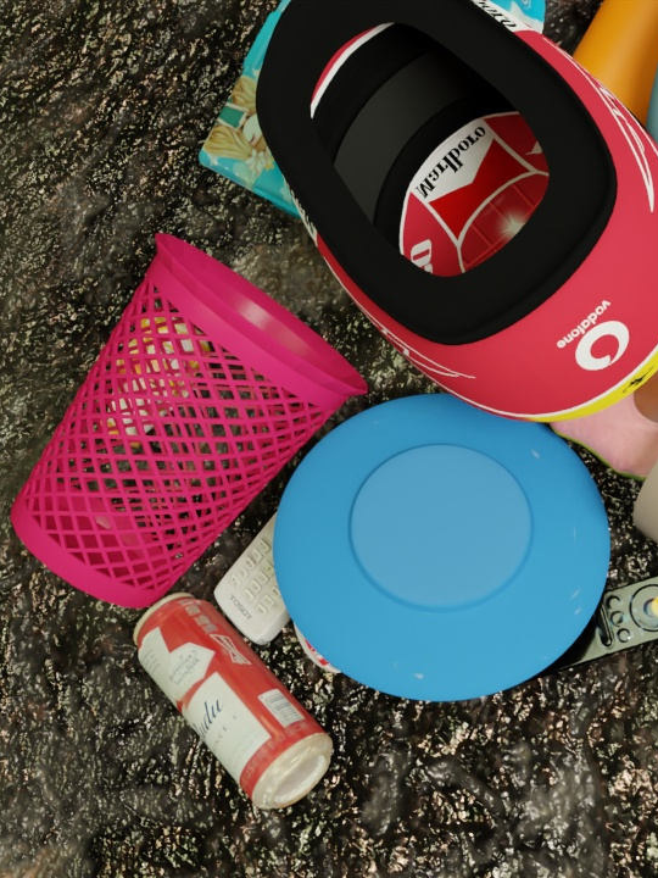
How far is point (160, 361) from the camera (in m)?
0.88
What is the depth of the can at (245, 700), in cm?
80.1
